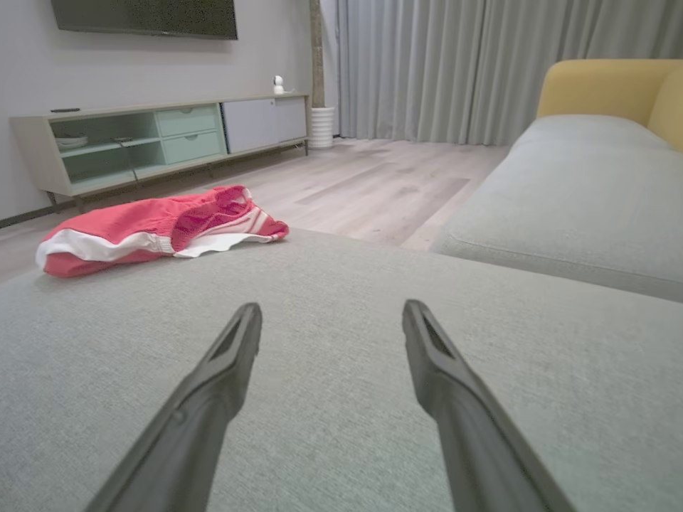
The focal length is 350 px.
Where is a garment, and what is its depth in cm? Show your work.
Position in the image: (179, 226)
Opposite edges: (37, 251), (263, 212)
Size in pixels = √((263 − 37)² + (251 − 212)²) = 229 px
Real size ≈ 26.5 cm
Depth = focal length × real size ÷ size in pixels = 350 × 26.5 ÷ 229 = 40.5 cm
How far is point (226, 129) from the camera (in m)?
2.320
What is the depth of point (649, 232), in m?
0.500
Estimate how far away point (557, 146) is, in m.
1.094
